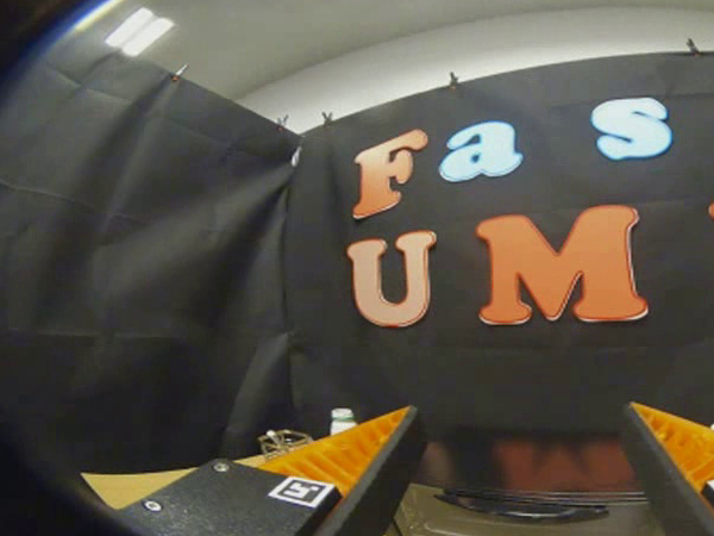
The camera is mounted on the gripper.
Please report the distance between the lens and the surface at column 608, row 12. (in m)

approximately 1.282 meters

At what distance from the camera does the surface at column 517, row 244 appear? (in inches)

approximately 33.7 inches

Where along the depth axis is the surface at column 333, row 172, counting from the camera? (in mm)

approximately 1308 millimeters

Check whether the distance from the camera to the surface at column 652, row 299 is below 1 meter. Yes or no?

yes

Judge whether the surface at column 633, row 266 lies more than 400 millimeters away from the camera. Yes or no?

yes

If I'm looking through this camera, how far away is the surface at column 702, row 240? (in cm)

approximately 57.1 centimeters

